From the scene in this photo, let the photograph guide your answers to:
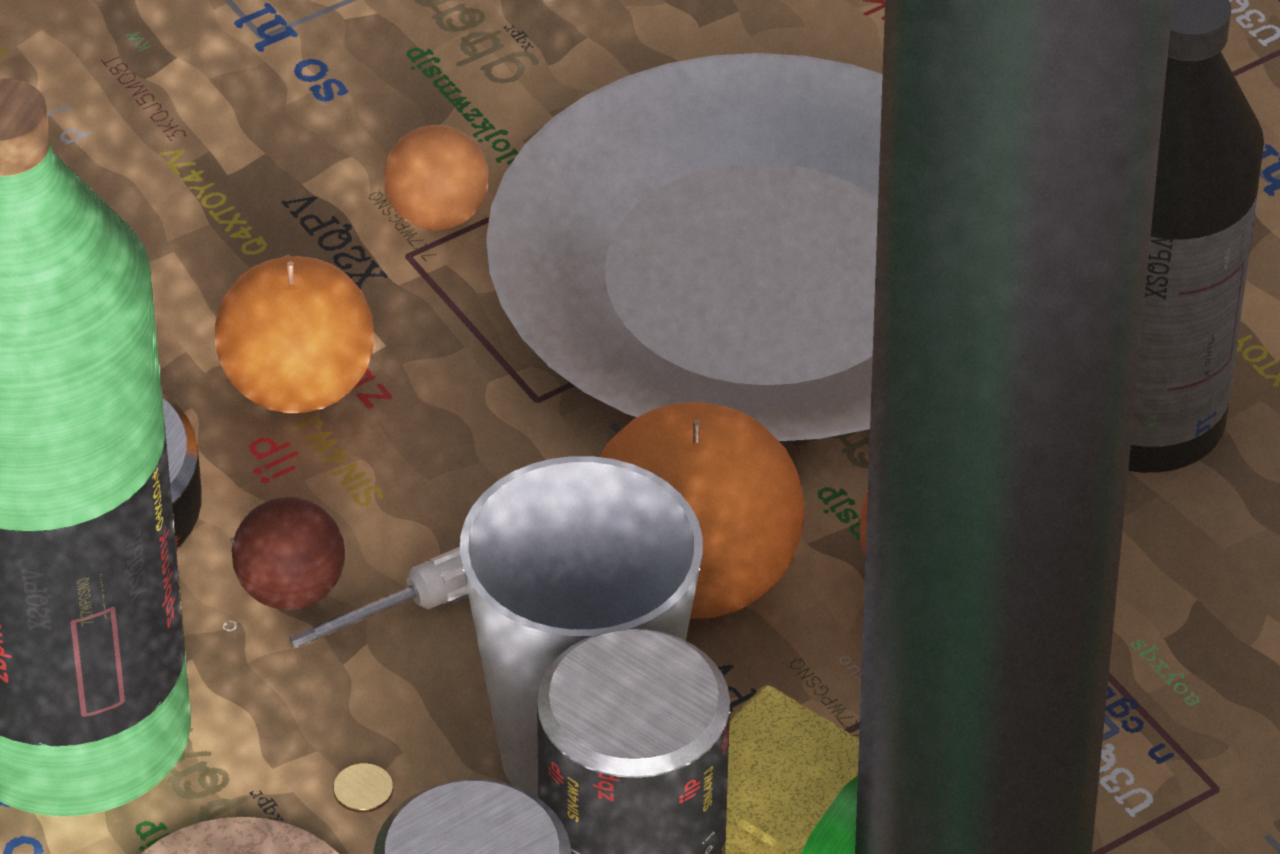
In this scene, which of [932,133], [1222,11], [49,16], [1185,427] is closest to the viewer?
[932,133]

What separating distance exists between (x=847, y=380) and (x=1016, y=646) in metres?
0.533

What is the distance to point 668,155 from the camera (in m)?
2.038

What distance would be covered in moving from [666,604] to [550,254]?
0.985ft

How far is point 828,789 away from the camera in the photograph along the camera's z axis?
5.800ft

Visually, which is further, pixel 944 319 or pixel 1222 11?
pixel 1222 11

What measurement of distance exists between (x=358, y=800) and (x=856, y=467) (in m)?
0.253

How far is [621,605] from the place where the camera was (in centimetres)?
181.1

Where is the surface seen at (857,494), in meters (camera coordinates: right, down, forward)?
(0.085, 0.026, 1.917)

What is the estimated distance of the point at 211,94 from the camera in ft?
6.800

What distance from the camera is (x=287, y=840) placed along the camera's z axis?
179.2cm

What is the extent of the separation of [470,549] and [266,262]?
0.747ft

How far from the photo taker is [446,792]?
1.656 metres

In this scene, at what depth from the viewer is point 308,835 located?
179.4 cm

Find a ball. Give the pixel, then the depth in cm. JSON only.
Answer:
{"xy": [288, 553], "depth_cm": 184.4}

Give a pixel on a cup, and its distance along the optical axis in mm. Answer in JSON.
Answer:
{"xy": [570, 576], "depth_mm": 1806}

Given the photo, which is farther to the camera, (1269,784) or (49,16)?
(49,16)

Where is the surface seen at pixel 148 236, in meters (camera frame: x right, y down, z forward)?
(-0.201, -0.078, 2.013)

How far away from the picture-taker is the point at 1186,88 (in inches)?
71.01
